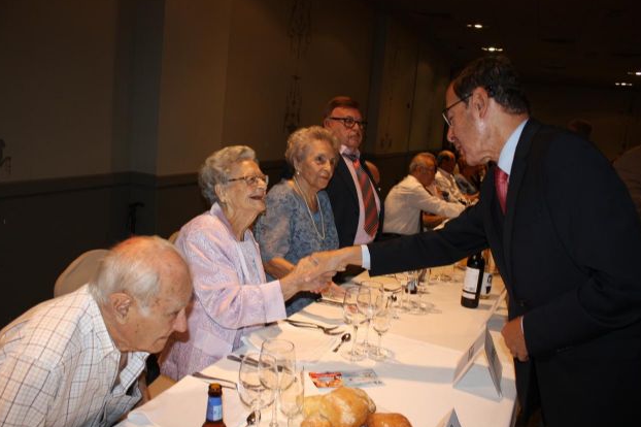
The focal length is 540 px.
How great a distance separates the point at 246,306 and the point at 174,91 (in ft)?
8.85

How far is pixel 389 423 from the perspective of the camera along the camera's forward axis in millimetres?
1343

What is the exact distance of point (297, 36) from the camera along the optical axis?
6600 mm

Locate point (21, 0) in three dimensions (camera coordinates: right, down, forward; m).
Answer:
(-1.76, -1.25, 3.19)

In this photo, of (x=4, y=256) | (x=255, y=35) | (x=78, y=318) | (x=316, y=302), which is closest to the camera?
(x=78, y=318)

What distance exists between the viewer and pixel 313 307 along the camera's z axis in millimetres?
2489

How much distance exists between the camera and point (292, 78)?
668cm

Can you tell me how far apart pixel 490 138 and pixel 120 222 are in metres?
3.22

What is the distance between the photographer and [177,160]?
447cm

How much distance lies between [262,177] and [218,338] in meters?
0.76

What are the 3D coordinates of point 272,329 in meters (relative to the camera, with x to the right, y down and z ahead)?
(-0.19, 0.47, 2.19)

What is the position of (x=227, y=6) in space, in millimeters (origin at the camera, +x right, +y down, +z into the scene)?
(-821, -1820, 4771)

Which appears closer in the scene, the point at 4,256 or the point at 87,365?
the point at 87,365

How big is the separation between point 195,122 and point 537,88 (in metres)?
17.3

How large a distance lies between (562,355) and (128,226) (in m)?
3.46

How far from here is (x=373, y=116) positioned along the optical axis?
9.94 metres

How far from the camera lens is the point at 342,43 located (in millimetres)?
8121

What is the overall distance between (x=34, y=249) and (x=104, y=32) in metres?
1.58

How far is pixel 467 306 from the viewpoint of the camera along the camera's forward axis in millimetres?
2738

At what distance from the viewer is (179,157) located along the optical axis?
4491 mm

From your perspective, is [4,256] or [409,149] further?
[409,149]

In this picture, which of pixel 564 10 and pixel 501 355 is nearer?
pixel 501 355

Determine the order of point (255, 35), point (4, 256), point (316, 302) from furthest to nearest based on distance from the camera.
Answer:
point (255, 35)
point (4, 256)
point (316, 302)
